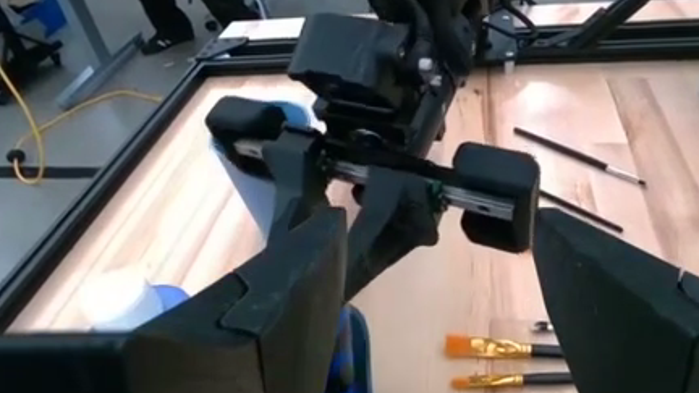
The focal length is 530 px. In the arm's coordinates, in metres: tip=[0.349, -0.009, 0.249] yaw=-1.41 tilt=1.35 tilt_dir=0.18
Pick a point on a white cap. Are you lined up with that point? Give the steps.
White cap: at (120, 301)
Going straight down, the gripper lands: below the picture
Offset right in the picture ≈ -0.137 m
Offset up in the picture ≈ 0.068 m
Picture right, in the arm's axes = (cos(yaw), sin(yaw)) = (cos(-1.41), sin(-1.41)) = (0.160, -0.987)
Picture up, in the arm's axes = (-sin(yaw), cos(yaw)) = (0.987, 0.160)
Move = offset right × picture right + offset up × picture up = -0.137 × (0.160, -0.987) + 0.068 × (0.987, 0.160) = (0.045, 0.146) m
Target = tip + move = (0.349, -0.009) + (0.045, 0.146) = (0.394, 0.137) m
Length of the move = √(0.045² + 0.146²) = 0.153 m
Lined up (within 0.02 m)? 0.153 ≥ 0.02, so no
